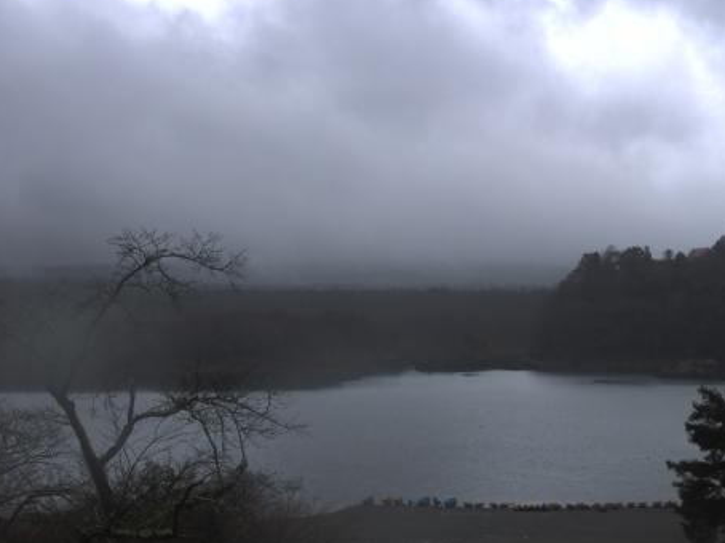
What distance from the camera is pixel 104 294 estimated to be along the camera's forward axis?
4624 mm

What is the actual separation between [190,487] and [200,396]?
1708 millimetres

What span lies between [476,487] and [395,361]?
4517 centimetres

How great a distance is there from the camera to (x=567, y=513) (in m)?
23.2

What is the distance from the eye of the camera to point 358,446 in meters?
34.0

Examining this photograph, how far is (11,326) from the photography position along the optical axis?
4.74m

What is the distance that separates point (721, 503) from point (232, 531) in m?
8.10

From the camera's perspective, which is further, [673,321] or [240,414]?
[673,321]

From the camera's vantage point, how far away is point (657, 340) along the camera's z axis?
251ft

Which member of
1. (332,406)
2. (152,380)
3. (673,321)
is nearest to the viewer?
(152,380)

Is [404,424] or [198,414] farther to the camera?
[404,424]

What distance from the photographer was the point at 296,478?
2403 cm

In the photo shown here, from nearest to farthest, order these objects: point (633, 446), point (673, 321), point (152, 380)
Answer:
1. point (152, 380)
2. point (633, 446)
3. point (673, 321)

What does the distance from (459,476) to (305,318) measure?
32.0 m

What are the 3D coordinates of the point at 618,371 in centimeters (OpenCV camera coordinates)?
(1941, 757, 7559)

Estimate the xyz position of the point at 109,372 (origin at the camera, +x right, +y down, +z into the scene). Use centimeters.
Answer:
(-219, 88, 845)

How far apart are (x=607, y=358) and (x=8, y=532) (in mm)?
74411

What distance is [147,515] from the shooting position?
12.6ft

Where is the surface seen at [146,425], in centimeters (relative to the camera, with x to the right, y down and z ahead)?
(-405, 289, 1834)

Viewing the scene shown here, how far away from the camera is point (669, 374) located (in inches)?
2825

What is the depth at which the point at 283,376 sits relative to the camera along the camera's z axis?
4619 cm

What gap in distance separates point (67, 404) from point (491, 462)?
28.9 m

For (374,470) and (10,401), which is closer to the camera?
(10,401)
